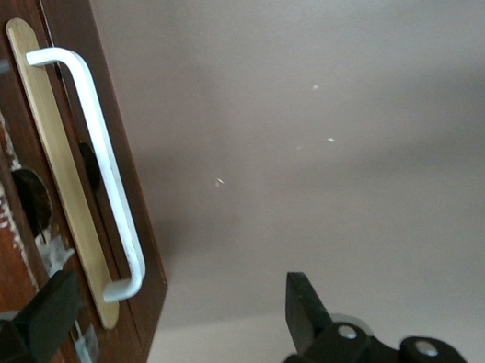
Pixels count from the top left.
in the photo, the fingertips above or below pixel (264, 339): above
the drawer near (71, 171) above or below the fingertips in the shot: above
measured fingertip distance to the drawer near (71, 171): 5 inches
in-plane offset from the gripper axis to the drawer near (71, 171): 3 inches to the left / 2 inches up
